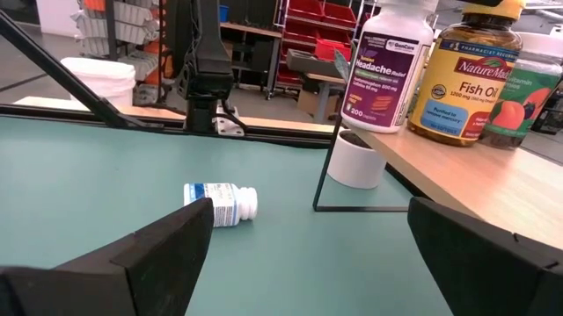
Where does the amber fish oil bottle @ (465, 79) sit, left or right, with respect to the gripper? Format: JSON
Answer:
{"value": "right"}
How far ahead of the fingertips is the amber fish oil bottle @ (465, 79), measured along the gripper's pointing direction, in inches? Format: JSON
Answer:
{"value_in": 6.7}
